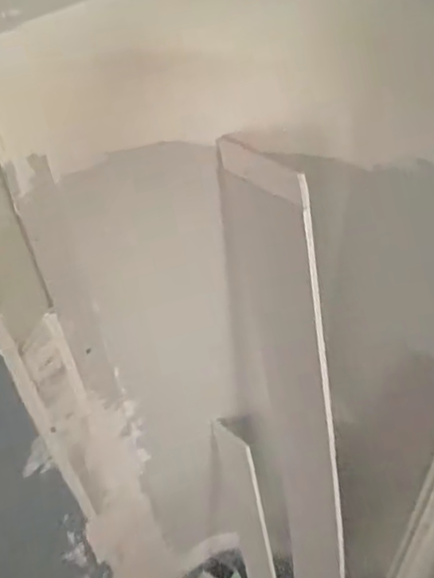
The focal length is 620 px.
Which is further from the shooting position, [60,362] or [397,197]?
[60,362]

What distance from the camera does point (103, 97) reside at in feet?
1.807

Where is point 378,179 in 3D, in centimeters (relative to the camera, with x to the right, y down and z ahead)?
(16.3, -11.1, 60.5)

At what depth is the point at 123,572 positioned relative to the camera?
49.08 inches

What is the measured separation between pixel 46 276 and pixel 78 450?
340 millimetres

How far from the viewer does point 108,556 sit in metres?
1.199

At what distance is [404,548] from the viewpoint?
92.2 cm

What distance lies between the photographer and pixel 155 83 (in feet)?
1.821

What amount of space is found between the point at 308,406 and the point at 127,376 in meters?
0.251

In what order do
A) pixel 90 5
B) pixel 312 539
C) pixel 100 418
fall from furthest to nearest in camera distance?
pixel 312 539 → pixel 100 418 → pixel 90 5

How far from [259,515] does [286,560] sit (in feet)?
0.350

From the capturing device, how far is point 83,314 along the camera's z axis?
0.734m

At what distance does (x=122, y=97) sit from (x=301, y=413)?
478 millimetres

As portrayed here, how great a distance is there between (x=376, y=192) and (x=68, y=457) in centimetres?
56.0

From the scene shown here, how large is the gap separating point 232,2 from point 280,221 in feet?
0.790

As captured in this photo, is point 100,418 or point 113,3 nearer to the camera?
point 113,3

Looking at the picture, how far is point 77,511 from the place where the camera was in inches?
39.08

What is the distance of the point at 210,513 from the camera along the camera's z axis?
1358mm

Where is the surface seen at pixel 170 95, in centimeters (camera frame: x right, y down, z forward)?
(-4.5, -18.4, 56.8)

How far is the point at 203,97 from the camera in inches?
22.60

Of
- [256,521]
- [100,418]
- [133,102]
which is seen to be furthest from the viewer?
[256,521]

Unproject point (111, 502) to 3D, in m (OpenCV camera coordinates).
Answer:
(-0.168, 0.339, 1.061)

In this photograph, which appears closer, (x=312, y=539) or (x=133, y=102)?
(x=133, y=102)
